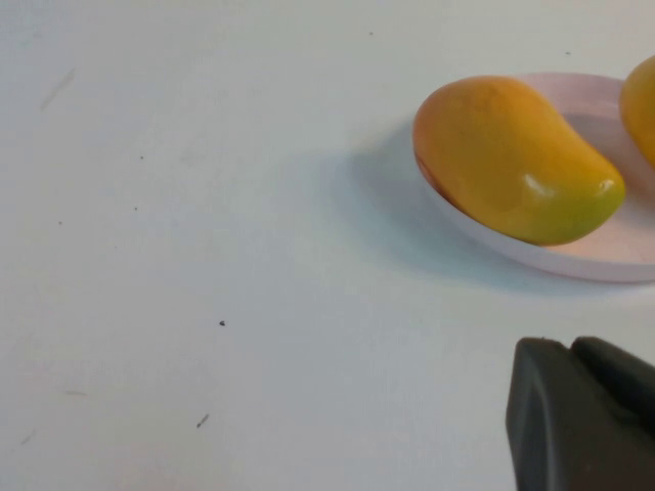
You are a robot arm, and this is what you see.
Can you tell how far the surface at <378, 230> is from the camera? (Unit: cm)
32.9cm
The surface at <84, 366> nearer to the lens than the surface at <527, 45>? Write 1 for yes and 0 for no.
1
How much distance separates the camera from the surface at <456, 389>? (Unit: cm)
25.4cm
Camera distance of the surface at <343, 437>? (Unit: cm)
24.0cm
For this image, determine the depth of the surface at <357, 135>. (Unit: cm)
40.0cm
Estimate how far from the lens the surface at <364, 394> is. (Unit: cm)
25.4cm
